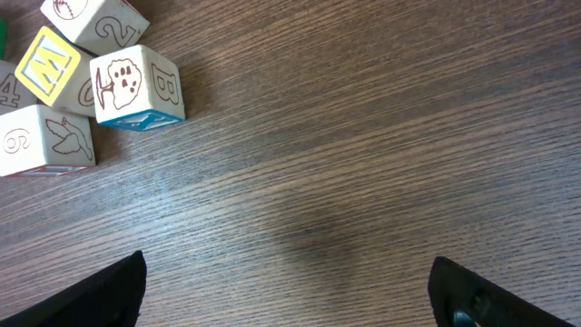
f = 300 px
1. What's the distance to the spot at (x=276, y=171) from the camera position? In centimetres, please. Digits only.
14.8
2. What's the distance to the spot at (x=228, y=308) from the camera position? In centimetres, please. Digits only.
15.0
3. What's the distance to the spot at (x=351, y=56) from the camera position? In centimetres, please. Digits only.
14.3
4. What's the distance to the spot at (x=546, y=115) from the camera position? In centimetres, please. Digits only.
12.5
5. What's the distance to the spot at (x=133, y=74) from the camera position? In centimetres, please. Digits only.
13.3
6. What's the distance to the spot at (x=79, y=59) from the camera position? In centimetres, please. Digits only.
14.0
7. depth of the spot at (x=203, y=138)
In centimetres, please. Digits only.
15.7
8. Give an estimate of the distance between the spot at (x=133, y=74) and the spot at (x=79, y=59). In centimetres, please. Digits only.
3.2
